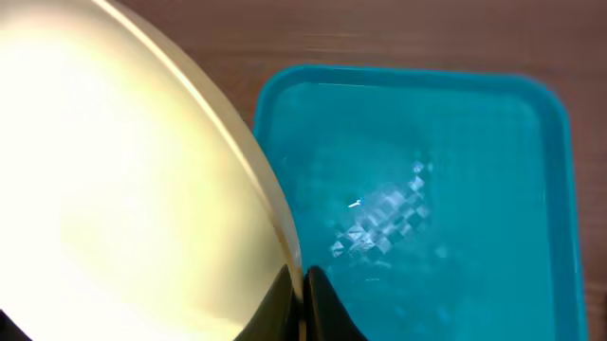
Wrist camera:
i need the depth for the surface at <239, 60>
I'd say 36.5 cm.
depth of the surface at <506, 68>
It's 32.2 cm away.
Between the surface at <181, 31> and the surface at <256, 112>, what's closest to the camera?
the surface at <256, 112>
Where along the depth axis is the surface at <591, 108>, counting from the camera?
30.1 cm.
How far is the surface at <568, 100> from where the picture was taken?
Somewhere near 30.5 cm.
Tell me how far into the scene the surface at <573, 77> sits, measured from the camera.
Maybe 31.1 cm.
